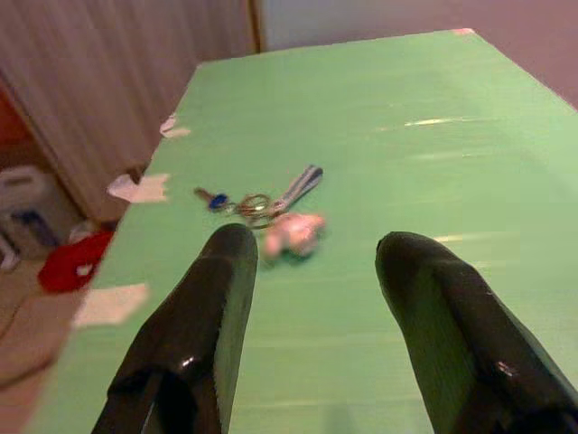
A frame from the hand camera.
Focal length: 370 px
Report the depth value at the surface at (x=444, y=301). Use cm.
That's 6.7 centimetres.
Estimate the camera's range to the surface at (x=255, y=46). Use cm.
The surface at (x=255, y=46) sits about 66.8 centimetres away.
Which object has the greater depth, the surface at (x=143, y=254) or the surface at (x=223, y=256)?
The more distant is the surface at (x=143, y=254).
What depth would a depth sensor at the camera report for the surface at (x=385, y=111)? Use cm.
41.3 centimetres from the camera.
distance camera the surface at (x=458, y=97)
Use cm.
It's 41.8 centimetres away.
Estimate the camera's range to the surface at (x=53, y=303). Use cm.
The depth is 85.2 centimetres.
